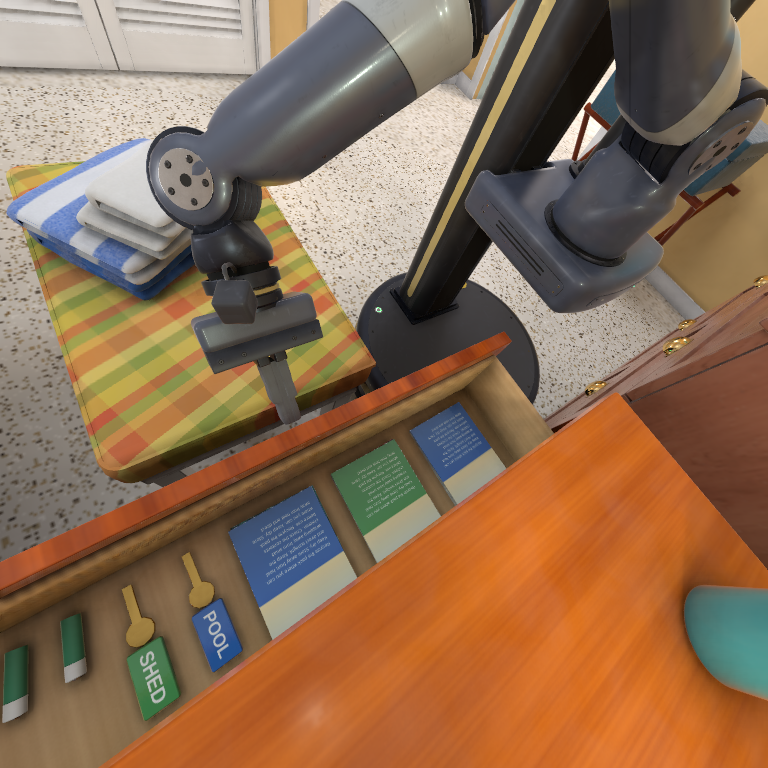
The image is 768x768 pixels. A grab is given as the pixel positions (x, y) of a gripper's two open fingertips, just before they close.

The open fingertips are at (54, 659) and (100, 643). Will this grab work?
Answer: Yes

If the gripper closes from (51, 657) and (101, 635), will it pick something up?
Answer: Yes

